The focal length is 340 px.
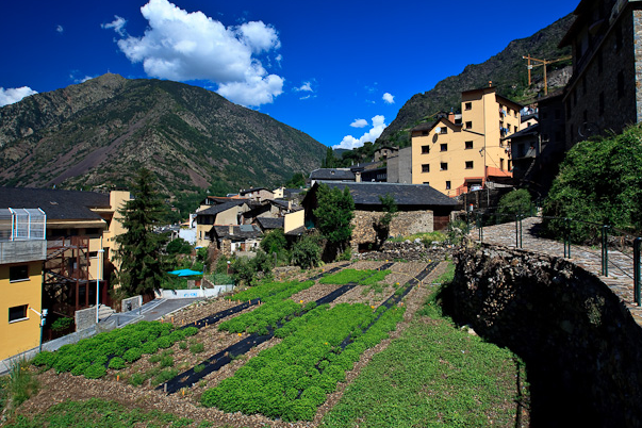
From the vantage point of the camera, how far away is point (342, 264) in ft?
82.5

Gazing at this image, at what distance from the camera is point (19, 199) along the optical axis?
30.5 m

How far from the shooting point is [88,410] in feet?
29.2

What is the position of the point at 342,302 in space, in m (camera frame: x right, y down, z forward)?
(1.04, 3.91, 15.35)

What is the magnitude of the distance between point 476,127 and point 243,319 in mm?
35595

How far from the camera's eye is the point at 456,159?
38.2 metres

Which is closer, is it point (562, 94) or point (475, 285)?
point (475, 285)

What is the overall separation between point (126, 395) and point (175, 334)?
3525mm

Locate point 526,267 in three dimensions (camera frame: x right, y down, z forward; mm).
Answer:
(5586, 1441, 8911)

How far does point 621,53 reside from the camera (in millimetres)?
14937

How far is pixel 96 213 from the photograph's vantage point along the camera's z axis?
31745mm

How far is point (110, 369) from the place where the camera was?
11.2 metres

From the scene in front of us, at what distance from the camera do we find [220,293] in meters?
22.1

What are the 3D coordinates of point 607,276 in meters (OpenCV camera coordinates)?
(5.52, 1.19, 6.21)

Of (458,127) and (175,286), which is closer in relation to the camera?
(175,286)

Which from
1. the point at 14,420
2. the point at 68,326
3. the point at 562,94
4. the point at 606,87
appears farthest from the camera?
the point at 562,94

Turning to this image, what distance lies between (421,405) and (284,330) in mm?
6064

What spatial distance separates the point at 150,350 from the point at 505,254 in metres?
11.8

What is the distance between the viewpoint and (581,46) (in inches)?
869

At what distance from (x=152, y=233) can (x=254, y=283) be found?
10.5 meters

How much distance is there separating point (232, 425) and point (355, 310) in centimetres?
697

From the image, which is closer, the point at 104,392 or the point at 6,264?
the point at 104,392

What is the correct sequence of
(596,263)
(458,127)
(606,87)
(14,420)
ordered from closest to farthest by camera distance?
(596,263), (14,420), (606,87), (458,127)
